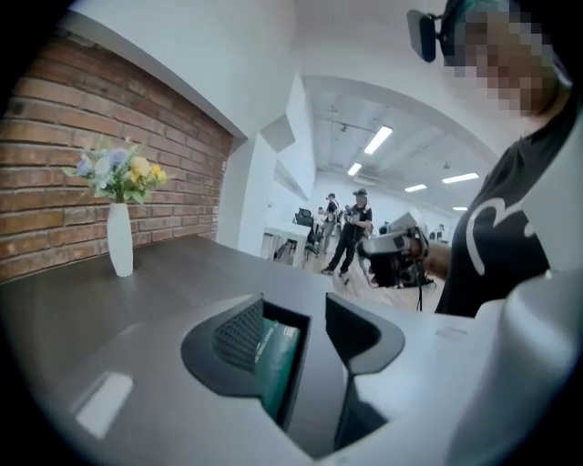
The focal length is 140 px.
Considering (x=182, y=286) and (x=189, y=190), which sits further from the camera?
(x=189, y=190)

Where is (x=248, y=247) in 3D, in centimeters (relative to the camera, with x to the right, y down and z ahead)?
(-35.2, 12.4, 104.2)

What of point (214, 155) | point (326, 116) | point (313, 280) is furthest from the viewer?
point (326, 116)

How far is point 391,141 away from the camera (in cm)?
240.6

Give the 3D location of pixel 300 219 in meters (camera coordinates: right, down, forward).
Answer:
(0.135, -0.225, 2.657)

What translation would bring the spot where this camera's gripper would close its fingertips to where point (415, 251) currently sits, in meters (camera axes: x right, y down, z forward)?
(0.217, -0.016, 0.092)

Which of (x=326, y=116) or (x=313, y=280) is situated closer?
(x=313, y=280)

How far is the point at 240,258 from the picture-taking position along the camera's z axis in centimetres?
59.9

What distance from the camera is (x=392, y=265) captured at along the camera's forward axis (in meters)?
0.22

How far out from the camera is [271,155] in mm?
1037

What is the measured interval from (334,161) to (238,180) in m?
4.50

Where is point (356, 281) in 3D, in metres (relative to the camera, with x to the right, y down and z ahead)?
(1.206, 0.962, 2.397)

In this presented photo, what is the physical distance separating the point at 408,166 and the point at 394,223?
467.7 centimetres

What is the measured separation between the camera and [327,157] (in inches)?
165.48

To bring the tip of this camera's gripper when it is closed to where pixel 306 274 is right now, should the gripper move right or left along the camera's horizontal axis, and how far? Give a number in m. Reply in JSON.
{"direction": "right", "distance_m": 0.052}

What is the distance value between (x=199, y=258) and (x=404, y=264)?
0.65 meters

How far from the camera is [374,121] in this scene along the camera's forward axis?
6.495 feet

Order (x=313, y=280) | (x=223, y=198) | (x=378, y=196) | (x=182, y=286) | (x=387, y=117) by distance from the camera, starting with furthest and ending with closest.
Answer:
(x=378, y=196)
(x=387, y=117)
(x=223, y=198)
(x=313, y=280)
(x=182, y=286)

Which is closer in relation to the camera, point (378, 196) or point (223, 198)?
point (223, 198)

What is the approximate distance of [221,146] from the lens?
72.4 cm

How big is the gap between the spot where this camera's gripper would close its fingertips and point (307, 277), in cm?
49.2

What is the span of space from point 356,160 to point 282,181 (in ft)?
10.77

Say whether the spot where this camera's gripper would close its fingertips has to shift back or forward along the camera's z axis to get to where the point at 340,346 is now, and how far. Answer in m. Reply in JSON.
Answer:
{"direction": "back", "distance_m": 0.026}

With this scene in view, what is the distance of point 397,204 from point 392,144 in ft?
8.47

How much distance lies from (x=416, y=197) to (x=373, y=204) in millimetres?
1938

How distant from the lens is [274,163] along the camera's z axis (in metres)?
1.13

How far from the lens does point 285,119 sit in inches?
29.70
